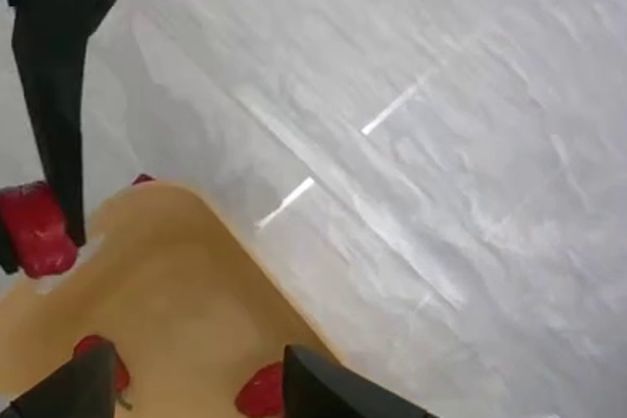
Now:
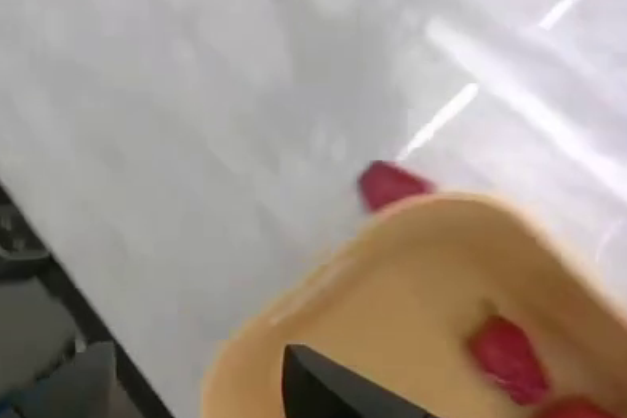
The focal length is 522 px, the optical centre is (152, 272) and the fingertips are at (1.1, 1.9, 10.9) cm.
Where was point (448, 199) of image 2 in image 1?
[168, 186]
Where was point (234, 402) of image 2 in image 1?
[4, 366]
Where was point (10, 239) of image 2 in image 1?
out of view
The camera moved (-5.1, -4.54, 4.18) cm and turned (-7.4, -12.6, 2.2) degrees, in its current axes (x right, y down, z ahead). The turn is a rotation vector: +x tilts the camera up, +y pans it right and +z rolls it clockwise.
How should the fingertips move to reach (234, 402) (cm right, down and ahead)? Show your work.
Match in image 1: (4, 366)
Lens distortion: small
Without the rotation = (4, 366) rotated by (7.4, 12.6, -2.2) degrees = (126, 298)
Disparity in x = 126 − 234 = -108 px
Pixels from centre = 126 − 152 = -26 px
Depth = (focal length × move right − pixels from centre × move ahead) ÷ disparity = (522 × (-5.1) − (-26) × 4.18) ÷ (-108) = (-2662.2 − (-108.68)) ÷ (-108) = -2553.52 ÷ (-108) = 23.6 cm
Right of the camera = (x − centre x) × depth ÷ focal length = (234 − 152) × 23.6 ÷ 522 = 3.7 cm
Down from the camera = (y − centre y) × depth ÷ focal length = (402 − 272) × 23.6 ÷ 522 = 5.9 cm
Offset = (right, down, depth) − fingertips = (3.7, 5.9, 23.6) − (1.1, 1.9, 10.9) = (2.6, 4.0, 12.7) cm
Between the fingers? no
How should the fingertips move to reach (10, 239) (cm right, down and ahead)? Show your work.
Match in image 1: out of view, so can't triangulate
Depth ≈ 34.8 cm
Right of the camera = (x − centre x) × depth ÷ focal length = (10 − 152) × 34.8 ÷ 522 = -9.5 cm
Down from the camera = (y − centre y) × depth ÷ focal length = (239 − 272) × 34.8 ÷ 522 = -2.2 cm
Offset = (right, down, depth) − fingertips = (-9.5, -2.2, 34.8) − (1.1, 1.9, 10.9) = (-10.6, -4.1, 23.9) cm
Between the fingers? no
